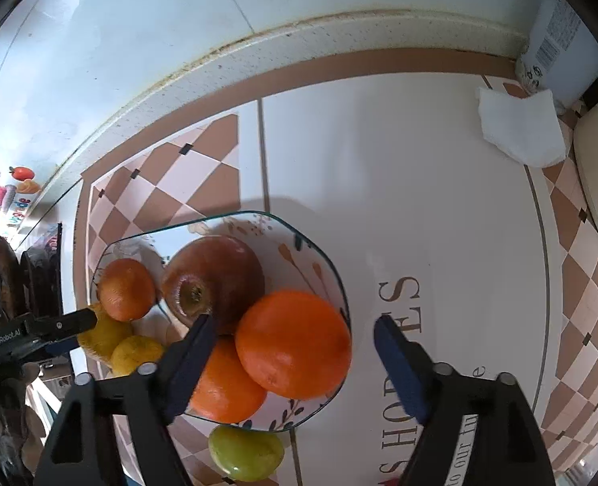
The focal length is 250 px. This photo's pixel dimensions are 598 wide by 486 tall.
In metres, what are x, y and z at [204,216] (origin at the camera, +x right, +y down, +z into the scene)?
(-0.081, -0.023, 0.200)

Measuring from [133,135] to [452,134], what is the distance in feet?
1.150

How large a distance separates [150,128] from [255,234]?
0.216m

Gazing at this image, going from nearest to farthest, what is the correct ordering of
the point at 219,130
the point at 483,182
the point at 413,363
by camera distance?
the point at 413,363 < the point at 483,182 < the point at 219,130

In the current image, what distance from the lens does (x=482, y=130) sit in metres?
0.140

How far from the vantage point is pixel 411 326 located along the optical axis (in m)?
0.149

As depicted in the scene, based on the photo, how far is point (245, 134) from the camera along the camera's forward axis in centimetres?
20.0

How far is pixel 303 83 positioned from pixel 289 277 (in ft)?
0.560

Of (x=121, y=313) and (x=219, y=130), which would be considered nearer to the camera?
(x=121, y=313)

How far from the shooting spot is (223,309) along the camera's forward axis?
0.126 meters

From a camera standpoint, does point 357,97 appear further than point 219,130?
No

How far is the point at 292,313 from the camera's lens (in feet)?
0.365

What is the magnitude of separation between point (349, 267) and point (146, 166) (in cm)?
23.9

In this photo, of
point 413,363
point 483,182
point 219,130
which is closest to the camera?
point 413,363

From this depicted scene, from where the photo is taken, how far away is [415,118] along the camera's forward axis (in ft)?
0.535

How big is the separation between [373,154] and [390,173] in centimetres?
1.9

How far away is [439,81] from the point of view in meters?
0.160

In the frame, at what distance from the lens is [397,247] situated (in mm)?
158

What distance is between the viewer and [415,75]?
166 mm

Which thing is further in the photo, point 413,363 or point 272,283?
point 272,283

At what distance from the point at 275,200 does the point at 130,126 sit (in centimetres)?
22.4

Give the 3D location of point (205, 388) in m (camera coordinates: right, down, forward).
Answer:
(-0.055, 0.086, 0.120)

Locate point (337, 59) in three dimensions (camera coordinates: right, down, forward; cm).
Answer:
(3.7, -17.5, 18.5)
